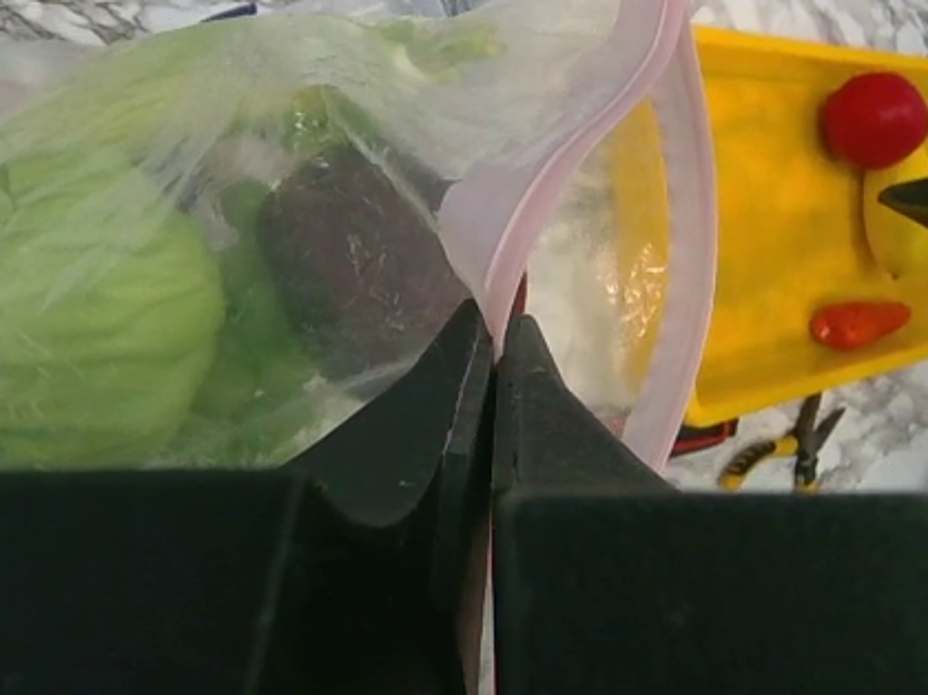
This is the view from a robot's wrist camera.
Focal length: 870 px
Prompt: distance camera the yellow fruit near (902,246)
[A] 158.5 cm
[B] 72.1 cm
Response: [B]

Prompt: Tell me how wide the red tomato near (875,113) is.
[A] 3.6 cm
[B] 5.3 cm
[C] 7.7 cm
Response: [C]

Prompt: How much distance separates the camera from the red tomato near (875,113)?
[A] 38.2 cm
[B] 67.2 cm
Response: [B]

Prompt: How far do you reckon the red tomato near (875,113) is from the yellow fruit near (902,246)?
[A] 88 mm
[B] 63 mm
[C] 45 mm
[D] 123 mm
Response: [D]

